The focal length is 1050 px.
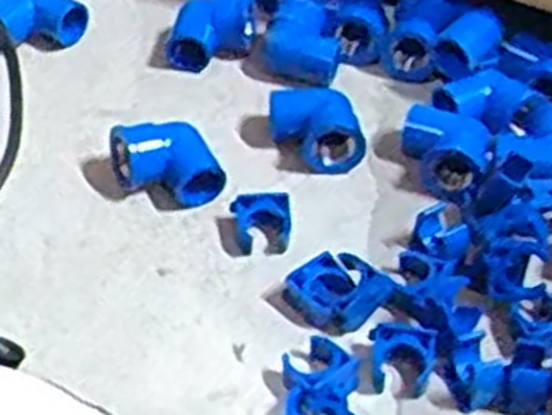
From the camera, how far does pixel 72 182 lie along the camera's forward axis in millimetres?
533

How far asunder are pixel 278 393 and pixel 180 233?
102 millimetres

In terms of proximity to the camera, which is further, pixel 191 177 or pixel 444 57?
pixel 444 57

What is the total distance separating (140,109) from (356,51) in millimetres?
130

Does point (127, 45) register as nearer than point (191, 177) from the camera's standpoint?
No

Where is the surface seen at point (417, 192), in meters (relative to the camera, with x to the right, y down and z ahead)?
(0.072, -0.008, 0.534)

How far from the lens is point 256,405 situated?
447mm

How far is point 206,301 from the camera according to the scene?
19.02 inches

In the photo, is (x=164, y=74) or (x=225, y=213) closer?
(x=225, y=213)

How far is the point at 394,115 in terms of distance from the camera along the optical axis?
57.5cm

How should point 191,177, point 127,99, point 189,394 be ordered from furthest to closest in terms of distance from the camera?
point 127,99
point 191,177
point 189,394

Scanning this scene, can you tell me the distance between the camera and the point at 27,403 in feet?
1.253

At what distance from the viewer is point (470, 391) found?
0.442 m

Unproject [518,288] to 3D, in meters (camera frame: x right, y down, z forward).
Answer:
(0.111, 0.037, 0.477)

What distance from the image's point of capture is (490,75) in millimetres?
562

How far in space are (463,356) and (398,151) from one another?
0.138 m

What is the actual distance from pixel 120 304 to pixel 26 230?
0.214ft

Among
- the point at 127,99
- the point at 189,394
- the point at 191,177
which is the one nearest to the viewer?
the point at 189,394

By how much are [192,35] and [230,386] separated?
22.4cm

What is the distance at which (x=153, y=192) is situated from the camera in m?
0.520

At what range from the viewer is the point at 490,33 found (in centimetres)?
58.1

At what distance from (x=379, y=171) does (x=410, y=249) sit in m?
0.062

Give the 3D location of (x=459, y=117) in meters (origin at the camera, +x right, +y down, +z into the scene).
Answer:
(0.094, -0.046, 0.534)
